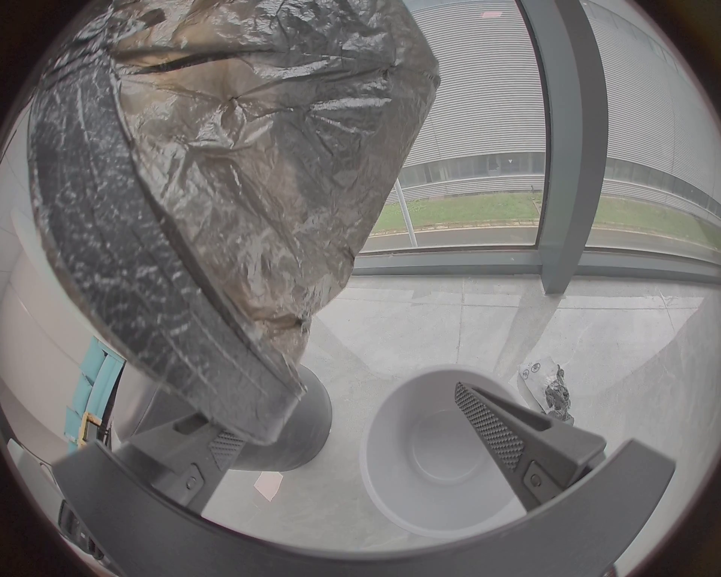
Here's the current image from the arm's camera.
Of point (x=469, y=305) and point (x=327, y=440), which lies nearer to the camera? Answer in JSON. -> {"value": "point (x=327, y=440)"}
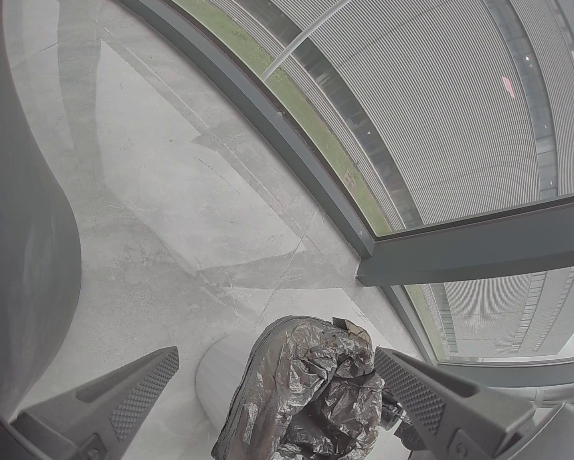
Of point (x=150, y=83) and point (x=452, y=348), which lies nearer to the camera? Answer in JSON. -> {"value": "point (x=150, y=83)"}
